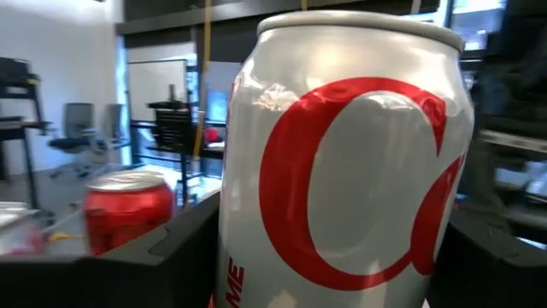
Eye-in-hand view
<question>Find how much deeper the surface at (126, 48) is than the surface at (281, 261) in this image. [cm]</question>
<answer>406.8cm</answer>
<question>Find how much deeper the surface at (145, 52) is than the surface at (147, 245) in this image. [cm]</question>
<answer>395.7cm</answer>
<question>Find how much deeper the surface at (117, 185) is than the surface at (438, 150) in this image. [cm]</question>
<answer>14.3cm</answer>
<question>What distance is the surface at (257, 193) from the camera at? [cm]</question>
<answer>6.3cm</answer>
<question>Work out how far the surface at (147, 245) is from the surface at (257, 193). [cm]</question>
<answer>2.8cm</answer>
<question>Let me check the distance from the surface at (117, 185) to the surface at (438, 150). [cm]</question>
<answer>20.8cm</answer>
